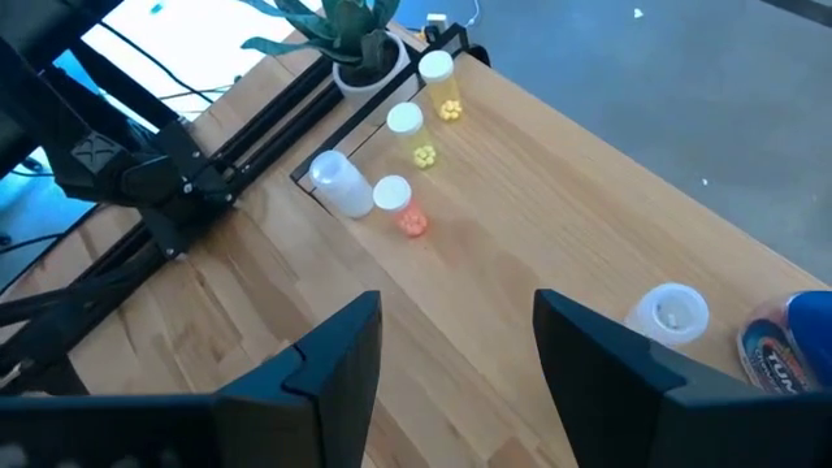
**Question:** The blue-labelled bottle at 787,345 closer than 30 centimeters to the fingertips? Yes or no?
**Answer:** yes

